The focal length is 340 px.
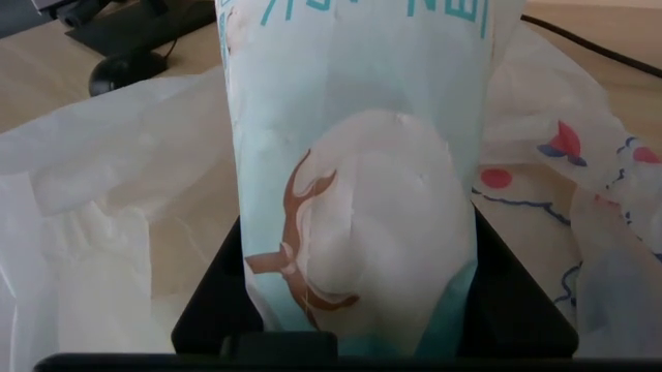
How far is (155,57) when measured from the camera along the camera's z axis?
449mm

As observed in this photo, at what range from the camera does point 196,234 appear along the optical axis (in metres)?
0.214

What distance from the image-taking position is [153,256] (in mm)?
198

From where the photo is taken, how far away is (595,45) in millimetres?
312

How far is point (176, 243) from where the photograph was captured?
0.207 m

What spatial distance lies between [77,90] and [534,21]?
0.540m

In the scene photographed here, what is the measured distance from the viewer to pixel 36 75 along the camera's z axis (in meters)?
0.478

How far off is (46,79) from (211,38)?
0.233m

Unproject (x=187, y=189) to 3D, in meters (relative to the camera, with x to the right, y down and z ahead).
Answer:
(-0.094, 0.002, 0.224)

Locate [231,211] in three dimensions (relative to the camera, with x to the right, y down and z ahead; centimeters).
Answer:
(-6.6, 1.7, 22.6)

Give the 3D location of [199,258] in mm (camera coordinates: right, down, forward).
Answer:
(-79, 44, 204)

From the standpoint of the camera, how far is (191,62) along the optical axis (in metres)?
0.453

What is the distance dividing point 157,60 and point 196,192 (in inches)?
12.29

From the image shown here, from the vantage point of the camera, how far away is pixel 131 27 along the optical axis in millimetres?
556

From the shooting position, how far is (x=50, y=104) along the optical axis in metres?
0.404
